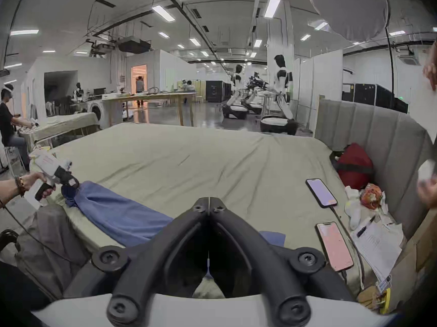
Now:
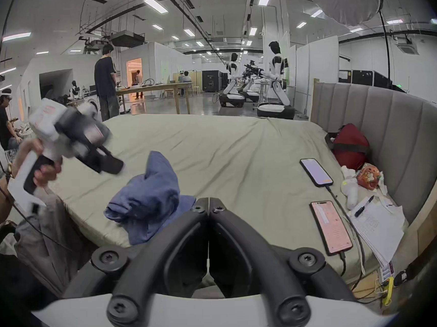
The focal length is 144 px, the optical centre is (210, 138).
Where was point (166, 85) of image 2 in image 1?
[171, 95]
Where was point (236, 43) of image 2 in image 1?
[240, 54]
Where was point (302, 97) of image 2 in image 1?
[305, 110]
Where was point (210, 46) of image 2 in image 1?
[214, 56]
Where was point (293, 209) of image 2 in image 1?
[300, 231]
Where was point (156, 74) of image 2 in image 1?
[160, 82]
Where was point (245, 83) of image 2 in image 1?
[248, 95]
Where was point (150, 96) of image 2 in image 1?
[154, 103]
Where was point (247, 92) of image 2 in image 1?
[250, 104]
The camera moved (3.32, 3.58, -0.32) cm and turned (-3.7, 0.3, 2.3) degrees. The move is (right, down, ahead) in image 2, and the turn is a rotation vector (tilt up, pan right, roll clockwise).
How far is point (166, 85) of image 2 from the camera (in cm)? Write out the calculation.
Same point in image 1: (171, 95)
Lens distortion: small
Corrected for the turn = (171, 95) rotated by (3.7, -0.3, -2.3) degrees = (167, 86)
Shift in x = 167 - 166 = 1 px, too small to triangulate
Depth ≈ 197.8 cm
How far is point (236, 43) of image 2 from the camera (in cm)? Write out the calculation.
Same point in image 1: (240, 54)
Lens distortion: too large to triangulate
Depth ≈ 751.0 cm
